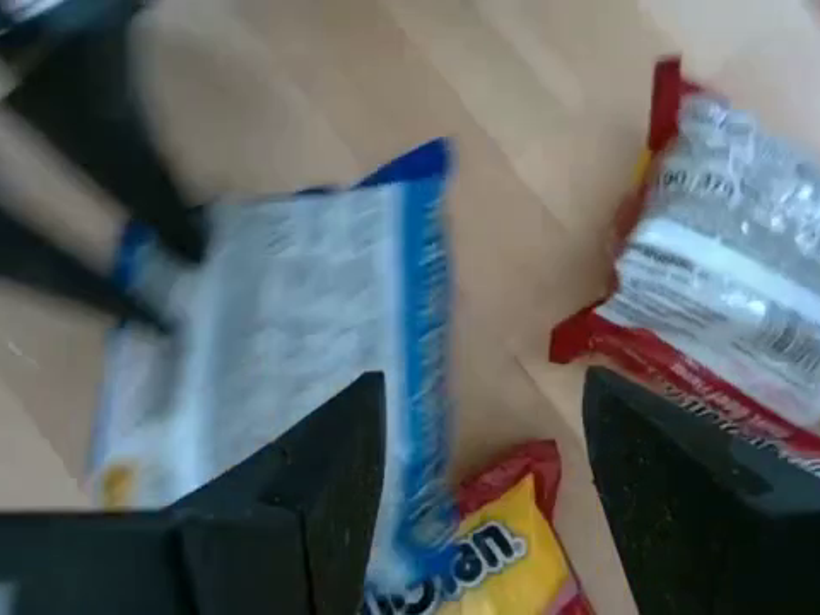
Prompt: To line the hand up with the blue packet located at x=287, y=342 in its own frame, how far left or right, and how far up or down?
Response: left by 6.0 cm and down by 2.2 cm

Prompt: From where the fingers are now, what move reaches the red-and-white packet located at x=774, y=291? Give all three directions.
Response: right by 9.5 cm, up by 0.1 cm and forward by 6.4 cm

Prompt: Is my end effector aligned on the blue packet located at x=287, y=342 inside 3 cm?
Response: no

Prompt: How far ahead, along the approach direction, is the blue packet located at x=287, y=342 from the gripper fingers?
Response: 7.8 cm

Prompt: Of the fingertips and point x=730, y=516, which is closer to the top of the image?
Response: the fingertips

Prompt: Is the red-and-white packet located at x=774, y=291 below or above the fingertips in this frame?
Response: above

